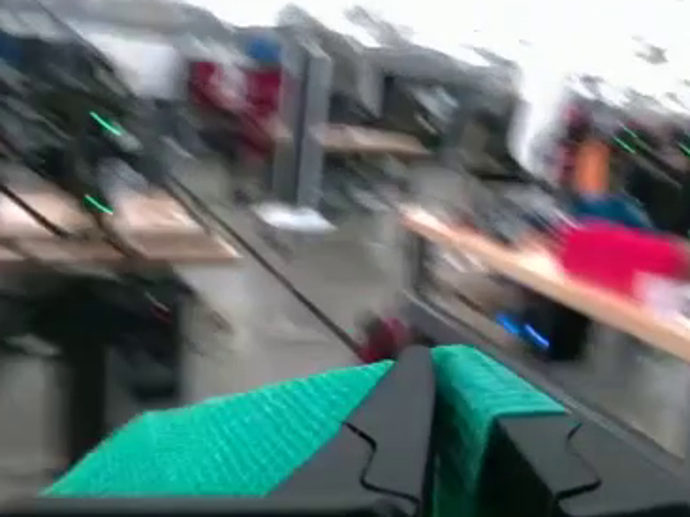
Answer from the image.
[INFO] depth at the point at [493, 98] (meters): 4.71
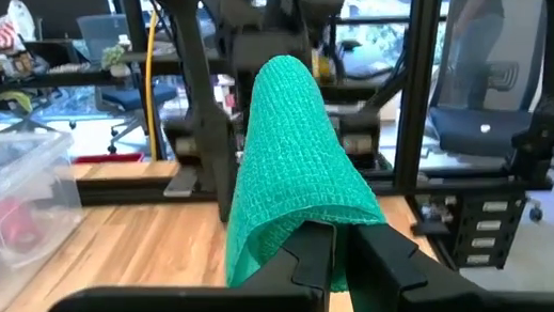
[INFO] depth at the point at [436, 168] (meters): 0.68
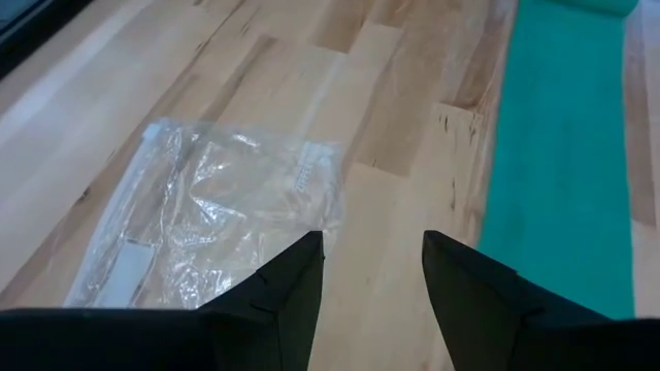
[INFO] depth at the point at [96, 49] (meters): 0.32
